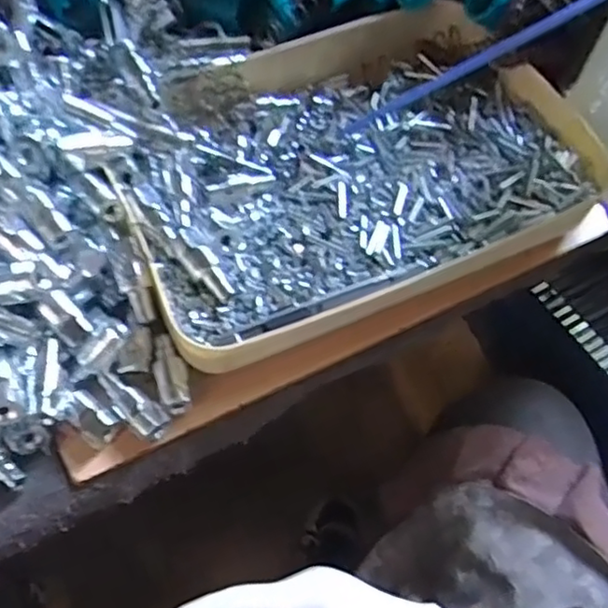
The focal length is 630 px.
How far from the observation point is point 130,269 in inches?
15.20

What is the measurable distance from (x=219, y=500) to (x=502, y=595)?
0.449m

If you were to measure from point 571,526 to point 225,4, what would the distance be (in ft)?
1.608

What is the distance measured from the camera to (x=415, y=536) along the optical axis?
1.846 feet

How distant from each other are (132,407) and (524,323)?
1.630 ft

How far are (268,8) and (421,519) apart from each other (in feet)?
1.474

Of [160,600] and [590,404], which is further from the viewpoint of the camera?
[160,600]

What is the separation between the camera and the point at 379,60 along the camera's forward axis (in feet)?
1.791

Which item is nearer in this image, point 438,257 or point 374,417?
point 438,257

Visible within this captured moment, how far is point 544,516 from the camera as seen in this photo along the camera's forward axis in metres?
0.502

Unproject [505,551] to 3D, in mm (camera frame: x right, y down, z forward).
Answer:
(163, 202, 499)

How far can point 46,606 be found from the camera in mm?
793

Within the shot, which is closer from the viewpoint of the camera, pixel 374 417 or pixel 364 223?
pixel 364 223

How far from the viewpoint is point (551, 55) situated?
513 millimetres

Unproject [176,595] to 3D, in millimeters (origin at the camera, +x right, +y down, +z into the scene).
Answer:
(-178, 406, 821)

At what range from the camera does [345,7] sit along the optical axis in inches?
21.04

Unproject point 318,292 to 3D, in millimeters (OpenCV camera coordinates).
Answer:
(8, -5, 392)

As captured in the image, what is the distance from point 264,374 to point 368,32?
302 mm

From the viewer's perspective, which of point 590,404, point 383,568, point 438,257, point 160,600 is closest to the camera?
point 438,257

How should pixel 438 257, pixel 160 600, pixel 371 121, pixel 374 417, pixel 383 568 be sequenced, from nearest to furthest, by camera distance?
pixel 438 257 → pixel 371 121 → pixel 383 568 → pixel 160 600 → pixel 374 417

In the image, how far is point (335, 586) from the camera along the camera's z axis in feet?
1.078

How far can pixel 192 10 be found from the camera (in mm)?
533

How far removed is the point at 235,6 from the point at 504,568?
491 mm
